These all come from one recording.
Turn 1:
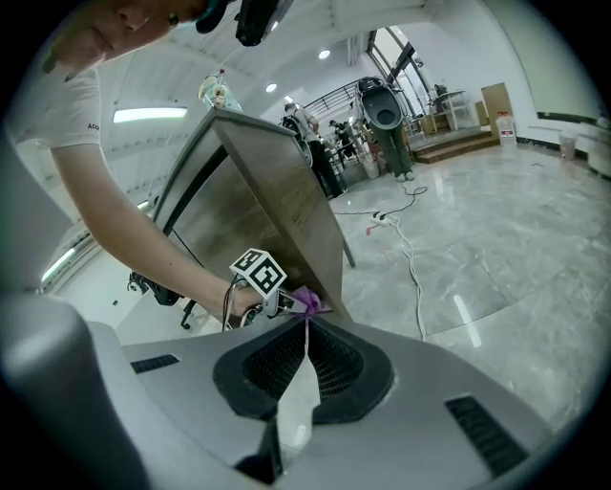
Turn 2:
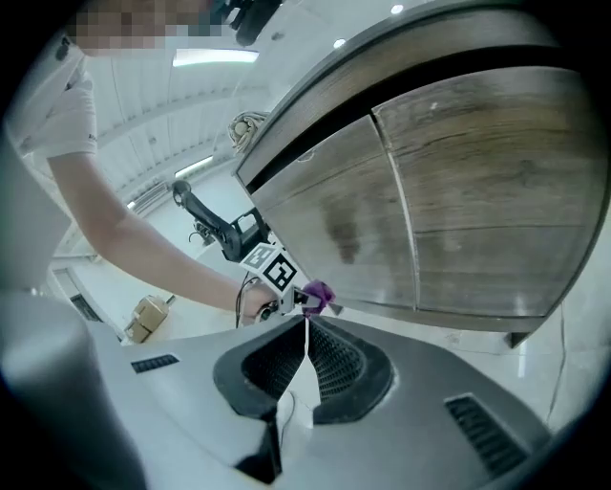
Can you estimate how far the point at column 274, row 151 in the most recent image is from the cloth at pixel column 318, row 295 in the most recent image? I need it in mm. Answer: 330
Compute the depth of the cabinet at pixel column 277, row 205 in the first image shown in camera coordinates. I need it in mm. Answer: 275
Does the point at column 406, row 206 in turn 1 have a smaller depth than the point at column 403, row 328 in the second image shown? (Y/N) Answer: N
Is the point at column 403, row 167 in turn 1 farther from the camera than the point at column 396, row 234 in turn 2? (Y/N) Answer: Y
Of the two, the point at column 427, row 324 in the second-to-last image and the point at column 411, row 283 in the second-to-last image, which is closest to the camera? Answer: point at column 427, row 324 in the second-to-last image
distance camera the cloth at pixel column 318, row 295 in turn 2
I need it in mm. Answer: 335
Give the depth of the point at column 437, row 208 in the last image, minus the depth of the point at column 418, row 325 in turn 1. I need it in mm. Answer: -231
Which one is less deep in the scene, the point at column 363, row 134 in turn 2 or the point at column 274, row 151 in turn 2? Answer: point at column 363, row 134 in turn 2
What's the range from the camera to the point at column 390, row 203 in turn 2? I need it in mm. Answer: 205
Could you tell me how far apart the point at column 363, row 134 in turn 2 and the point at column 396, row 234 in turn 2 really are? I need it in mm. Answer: 170
